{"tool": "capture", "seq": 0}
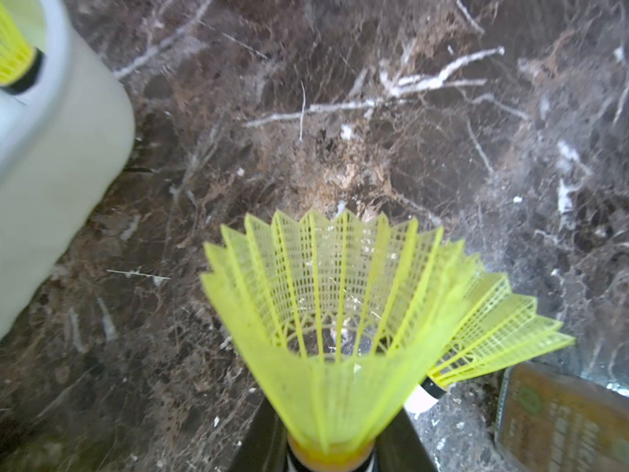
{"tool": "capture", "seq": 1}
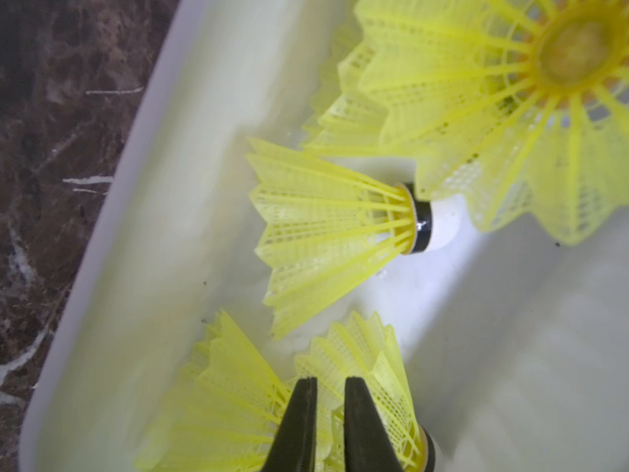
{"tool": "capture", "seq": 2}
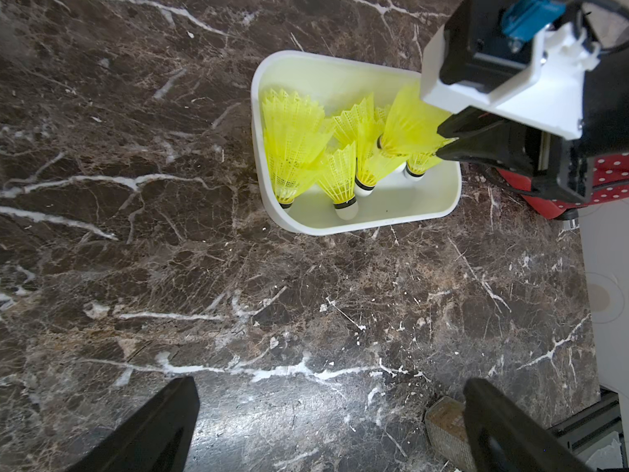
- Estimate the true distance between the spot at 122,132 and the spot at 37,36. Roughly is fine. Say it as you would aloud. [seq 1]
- Five centimetres
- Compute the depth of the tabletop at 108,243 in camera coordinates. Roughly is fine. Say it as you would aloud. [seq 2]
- Twenty-four centimetres
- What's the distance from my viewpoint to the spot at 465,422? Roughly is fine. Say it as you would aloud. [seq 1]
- Thirteen centimetres
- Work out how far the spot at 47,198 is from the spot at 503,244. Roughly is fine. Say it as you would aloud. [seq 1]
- Twenty-two centimetres
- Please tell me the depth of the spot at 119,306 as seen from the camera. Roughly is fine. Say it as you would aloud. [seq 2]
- Twenty-four centimetres
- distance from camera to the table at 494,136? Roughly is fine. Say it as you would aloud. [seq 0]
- Seventeen centimetres
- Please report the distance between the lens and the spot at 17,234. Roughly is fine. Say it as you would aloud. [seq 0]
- Twelve centimetres
